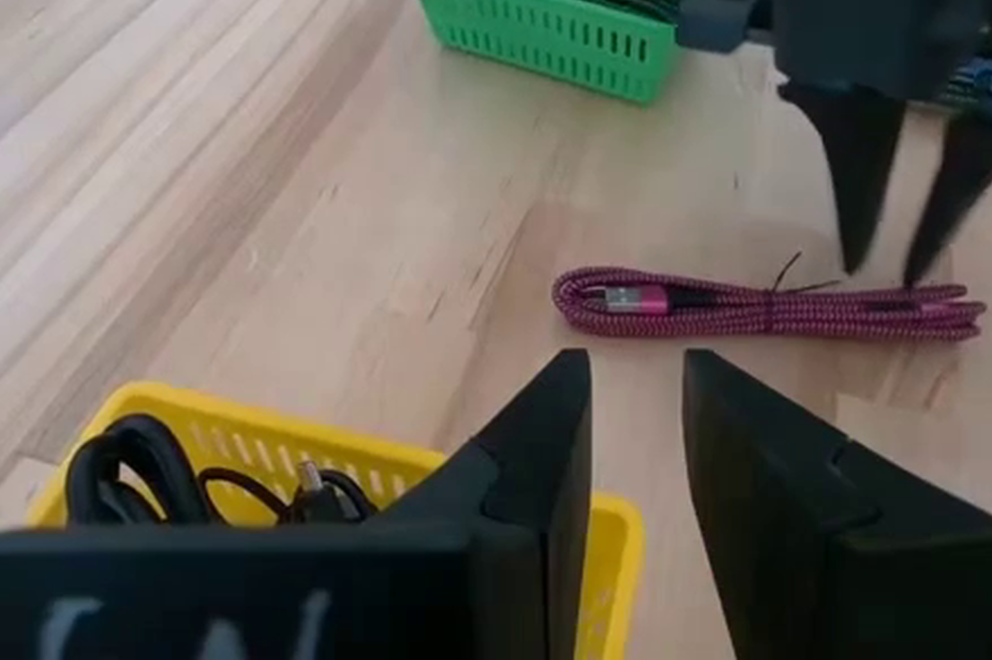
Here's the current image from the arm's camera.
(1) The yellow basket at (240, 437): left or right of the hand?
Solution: left
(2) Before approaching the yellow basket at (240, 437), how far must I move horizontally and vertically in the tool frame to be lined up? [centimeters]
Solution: left: 10.5 centimeters; down: 6.1 centimeters
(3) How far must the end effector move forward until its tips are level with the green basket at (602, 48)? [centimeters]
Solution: approximately 26.8 centimeters
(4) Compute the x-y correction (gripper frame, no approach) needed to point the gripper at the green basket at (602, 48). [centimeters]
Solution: right: 0.2 centimeters; up: 3.1 centimeters
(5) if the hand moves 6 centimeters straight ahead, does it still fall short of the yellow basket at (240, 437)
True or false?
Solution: true
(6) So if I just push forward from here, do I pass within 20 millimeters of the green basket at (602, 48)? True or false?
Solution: false
